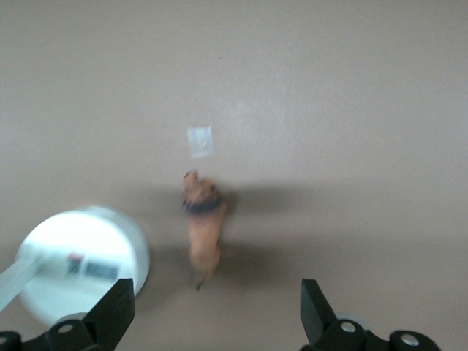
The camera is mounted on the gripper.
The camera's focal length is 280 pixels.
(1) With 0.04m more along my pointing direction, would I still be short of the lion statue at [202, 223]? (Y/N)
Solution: Y
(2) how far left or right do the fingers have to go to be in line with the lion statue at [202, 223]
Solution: left: 0.018m
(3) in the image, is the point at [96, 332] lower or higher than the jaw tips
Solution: lower
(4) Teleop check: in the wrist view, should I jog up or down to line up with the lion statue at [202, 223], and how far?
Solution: up: 0.017m
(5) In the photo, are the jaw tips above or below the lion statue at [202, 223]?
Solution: below
